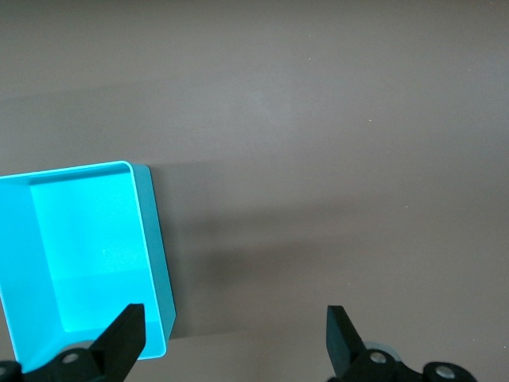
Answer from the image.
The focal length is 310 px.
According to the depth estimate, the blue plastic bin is 575 millimetres from the camera.
